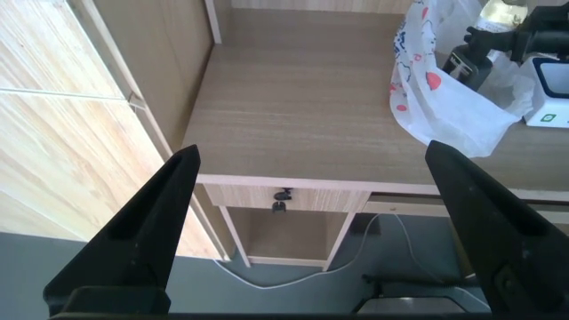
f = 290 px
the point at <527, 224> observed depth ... 8.2cm
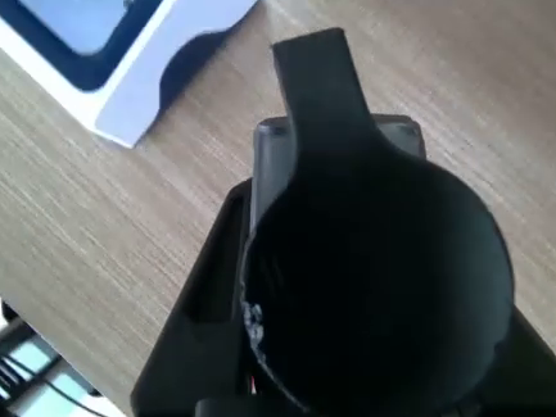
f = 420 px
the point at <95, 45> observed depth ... 16.8cm
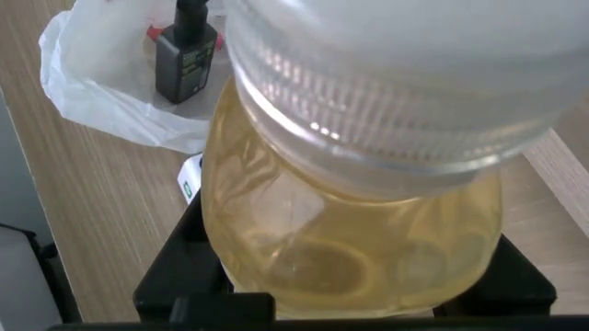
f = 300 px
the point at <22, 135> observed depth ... 30.6cm
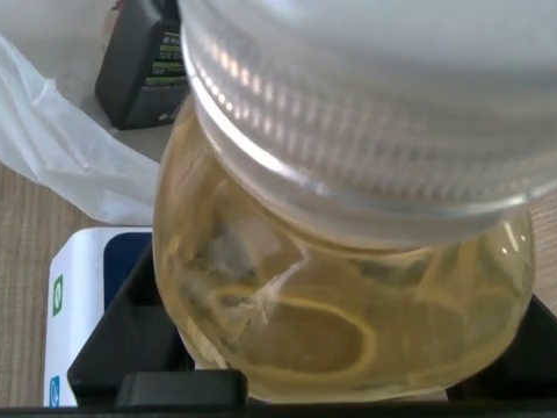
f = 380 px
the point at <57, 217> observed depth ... 21.5cm
